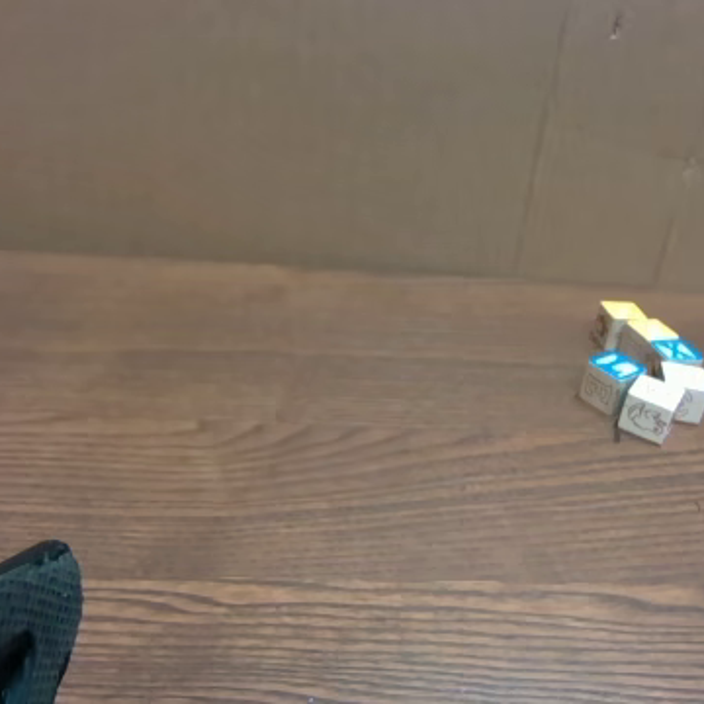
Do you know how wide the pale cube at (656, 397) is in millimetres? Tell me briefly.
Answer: Something like 31mm.
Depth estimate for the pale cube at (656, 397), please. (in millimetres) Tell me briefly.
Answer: The pale cube at (656, 397) sits about 404mm away.
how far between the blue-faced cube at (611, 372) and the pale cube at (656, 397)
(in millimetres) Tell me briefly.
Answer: 35mm or so.
